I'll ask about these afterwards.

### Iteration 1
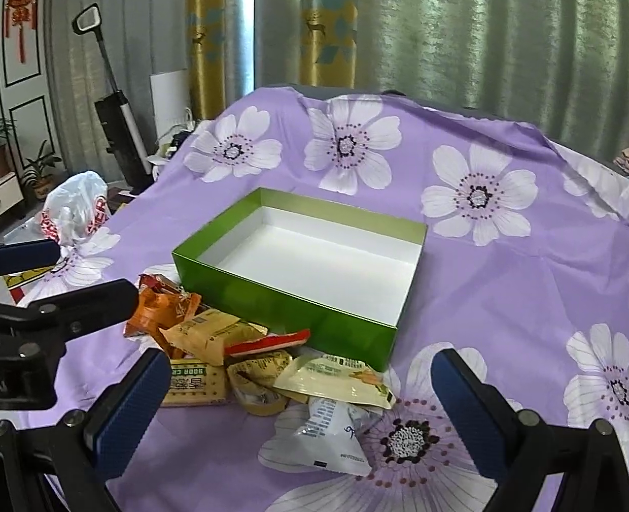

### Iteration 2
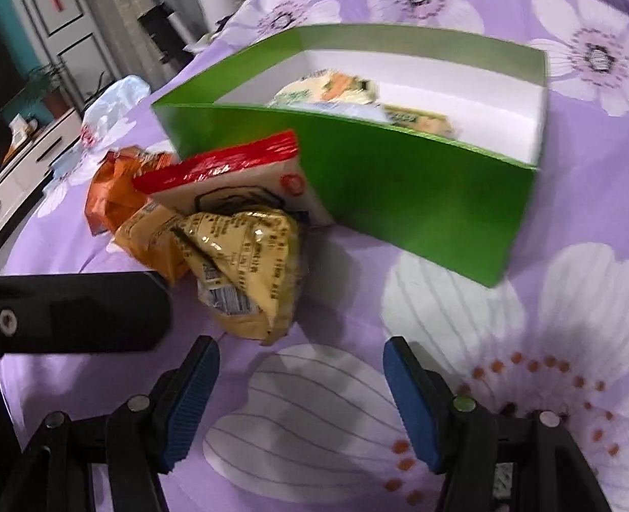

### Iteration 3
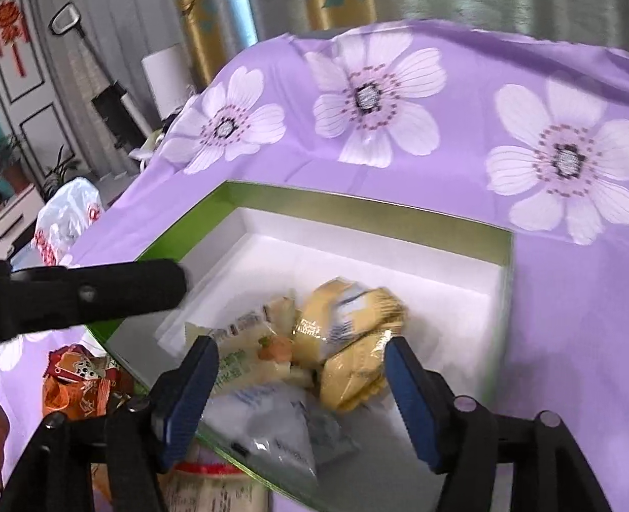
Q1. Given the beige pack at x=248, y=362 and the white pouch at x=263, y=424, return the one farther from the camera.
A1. Ranking the beige pack at x=248, y=362 and the white pouch at x=263, y=424 by depth, the farther comes out as the beige pack.

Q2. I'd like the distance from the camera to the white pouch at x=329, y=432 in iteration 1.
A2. The white pouch at x=329, y=432 in iteration 1 is at a depth of 0.203 m.

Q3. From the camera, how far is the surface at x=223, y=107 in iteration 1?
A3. Measured from the camera, the surface at x=223, y=107 in iteration 1 is 1.180 m away.

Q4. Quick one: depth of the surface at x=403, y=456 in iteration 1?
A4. Measured from the camera, the surface at x=403, y=456 in iteration 1 is 0.220 m away.

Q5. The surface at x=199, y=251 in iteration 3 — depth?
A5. From the lens, the surface at x=199, y=251 in iteration 3 is about 0.293 m away.

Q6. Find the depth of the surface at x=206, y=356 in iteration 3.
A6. Seen from the camera, the surface at x=206, y=356 in iteration 3 lies at a depth of 0.097 m.

